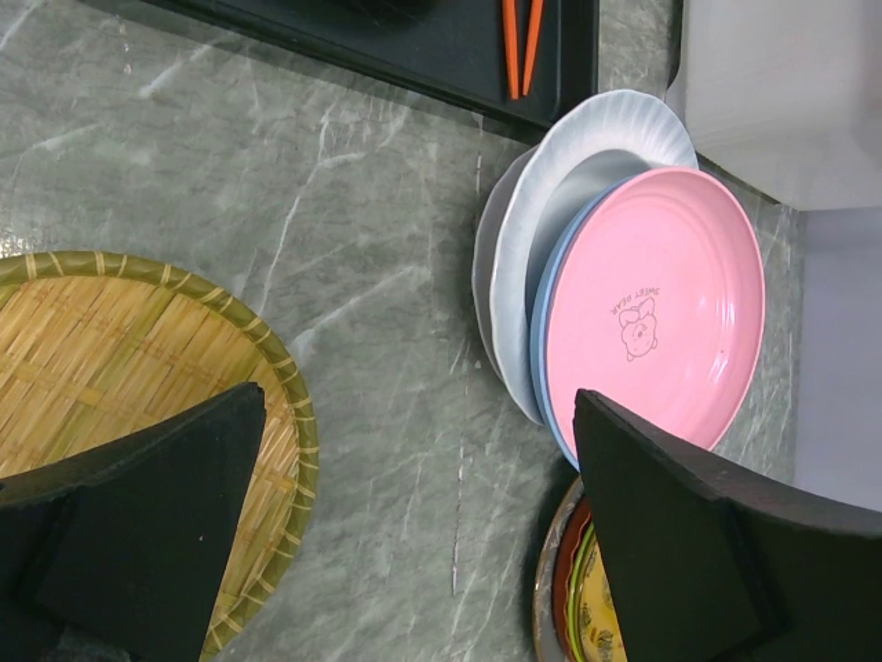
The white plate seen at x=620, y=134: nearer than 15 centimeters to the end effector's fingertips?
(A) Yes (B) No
(B)
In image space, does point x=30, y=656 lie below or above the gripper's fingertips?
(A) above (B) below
(B)
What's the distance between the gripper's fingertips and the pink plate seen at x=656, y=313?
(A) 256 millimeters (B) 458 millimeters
(A)
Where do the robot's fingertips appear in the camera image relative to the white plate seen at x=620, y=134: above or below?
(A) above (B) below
(B)
